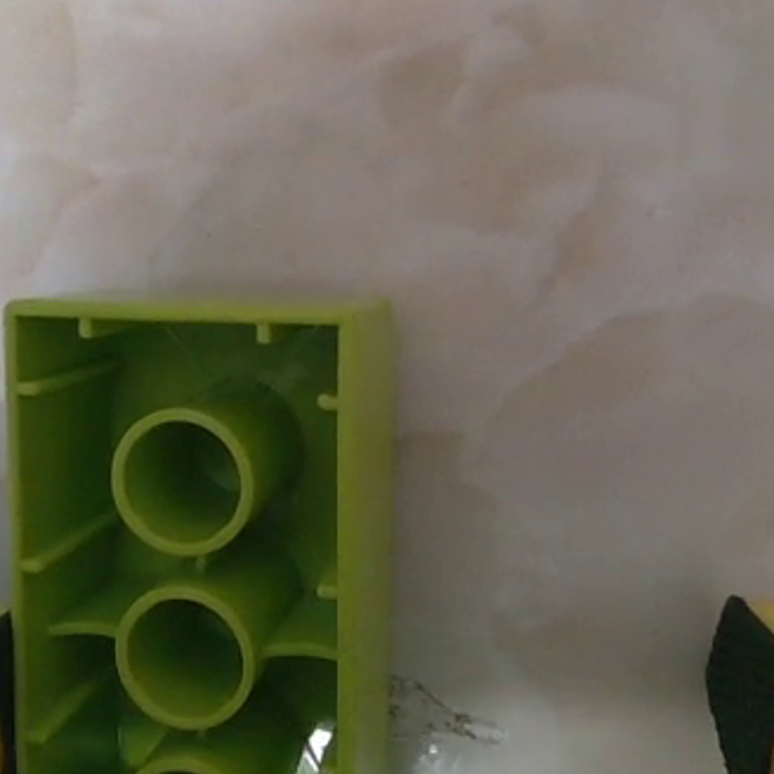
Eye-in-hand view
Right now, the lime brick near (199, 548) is 2.3 cm from the gripper tips.
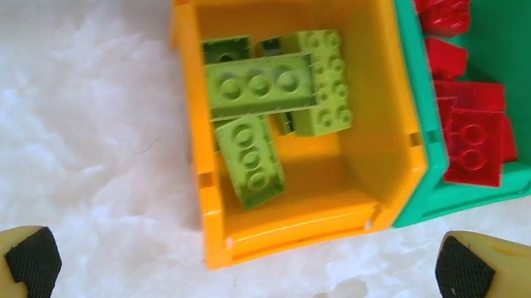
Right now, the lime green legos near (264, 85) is 13.8 cm from the gripper tips.
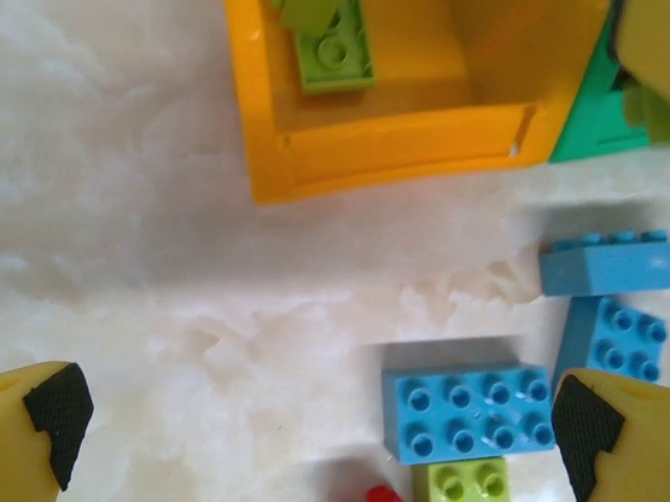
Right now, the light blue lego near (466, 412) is 11.3 cm from the gripper tips.
